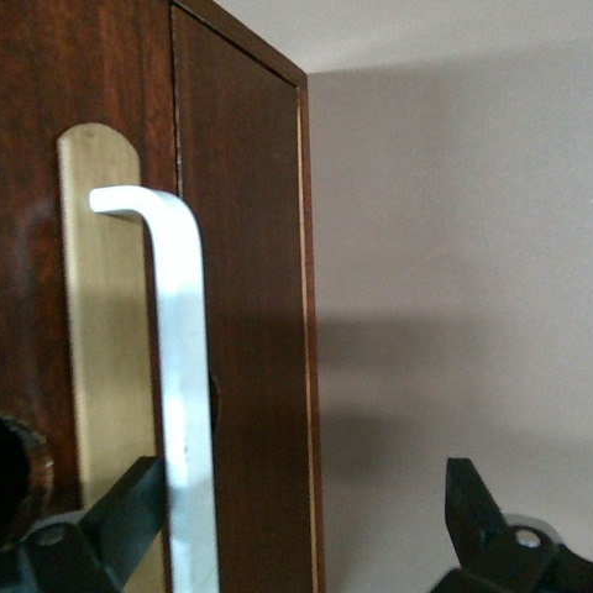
- sideways offset of the handle seen at (167,216) from fingertips: left by 3.8 centimeters
- the handle seen at (167,216) above/below tool axis (wrist cam): up by 8.9 centimeters
